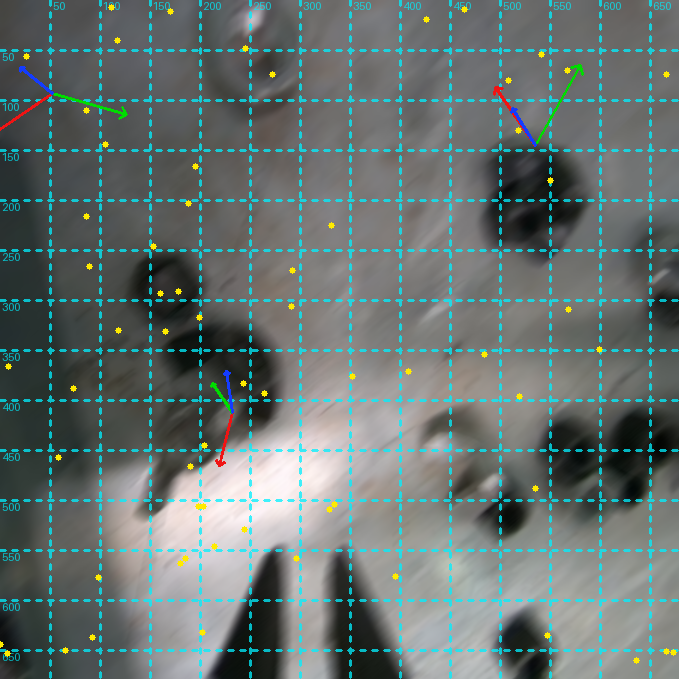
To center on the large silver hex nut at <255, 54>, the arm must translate left.
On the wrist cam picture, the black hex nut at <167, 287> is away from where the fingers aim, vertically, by 0.052 m up.
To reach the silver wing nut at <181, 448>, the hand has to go left.
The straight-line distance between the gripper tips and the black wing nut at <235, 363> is 0.052 m.
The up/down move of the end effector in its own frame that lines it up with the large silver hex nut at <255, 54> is 0.108 m up.
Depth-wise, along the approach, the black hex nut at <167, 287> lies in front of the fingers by 0.046 m.
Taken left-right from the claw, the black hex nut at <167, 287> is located 0.039 m to the left.
